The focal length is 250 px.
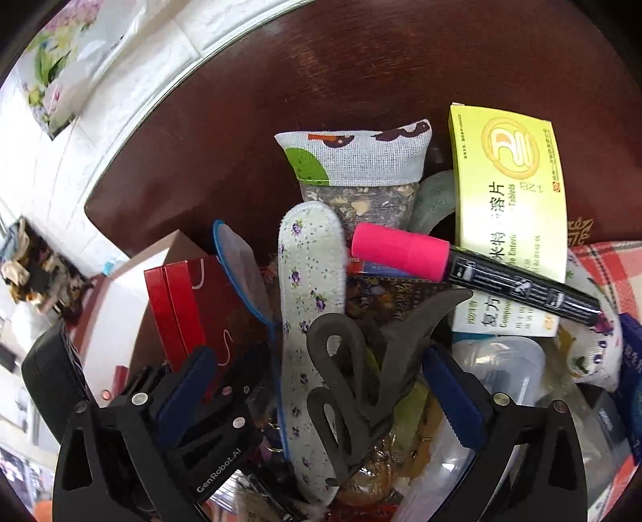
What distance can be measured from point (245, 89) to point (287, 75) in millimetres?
32

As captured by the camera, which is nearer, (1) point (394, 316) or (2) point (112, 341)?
(1) point (394, 316)

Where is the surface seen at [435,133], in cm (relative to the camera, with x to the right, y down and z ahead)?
(7.8, -9.3, 13.3)

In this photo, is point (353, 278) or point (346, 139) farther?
point (353, 278)

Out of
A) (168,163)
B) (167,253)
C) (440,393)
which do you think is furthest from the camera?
(167,253)

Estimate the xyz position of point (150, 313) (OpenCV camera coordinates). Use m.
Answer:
(-0.160, 0.038, 0.196)

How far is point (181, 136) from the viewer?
0.16m

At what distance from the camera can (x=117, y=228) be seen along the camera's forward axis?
29.9 centimetres

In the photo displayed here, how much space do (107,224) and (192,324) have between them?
346mm

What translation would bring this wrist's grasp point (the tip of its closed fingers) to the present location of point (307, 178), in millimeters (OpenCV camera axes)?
(-7, -89, 1)

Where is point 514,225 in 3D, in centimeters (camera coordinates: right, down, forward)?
(8.9, -2.2, 8.6)

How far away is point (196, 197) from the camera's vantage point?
8.80 inches

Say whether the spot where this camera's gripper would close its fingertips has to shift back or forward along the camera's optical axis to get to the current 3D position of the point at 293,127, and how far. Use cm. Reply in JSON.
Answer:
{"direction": "forward", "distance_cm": 2.2}

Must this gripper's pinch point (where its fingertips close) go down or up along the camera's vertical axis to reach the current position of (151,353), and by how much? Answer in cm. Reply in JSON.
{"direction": "down", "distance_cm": 3.9}

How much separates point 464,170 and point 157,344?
0.883ft

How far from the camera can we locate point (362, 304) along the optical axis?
0.16 meters

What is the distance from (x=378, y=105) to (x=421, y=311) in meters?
0.13

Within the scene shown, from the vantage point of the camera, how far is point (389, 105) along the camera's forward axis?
0.13m

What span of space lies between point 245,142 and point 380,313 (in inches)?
6.25

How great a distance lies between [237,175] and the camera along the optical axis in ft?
0.64

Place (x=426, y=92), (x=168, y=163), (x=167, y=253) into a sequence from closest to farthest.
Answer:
(x=426, y=92), (x=168, y=163), (x=167, y=253)

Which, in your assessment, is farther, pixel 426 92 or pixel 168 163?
pixel 168 163

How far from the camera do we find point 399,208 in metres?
0.13

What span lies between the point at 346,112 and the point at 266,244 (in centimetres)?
16.7

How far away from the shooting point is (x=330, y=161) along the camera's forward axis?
118 millimetres

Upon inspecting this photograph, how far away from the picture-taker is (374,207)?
0.13 metres

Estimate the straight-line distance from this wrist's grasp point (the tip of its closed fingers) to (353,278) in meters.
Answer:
0.04
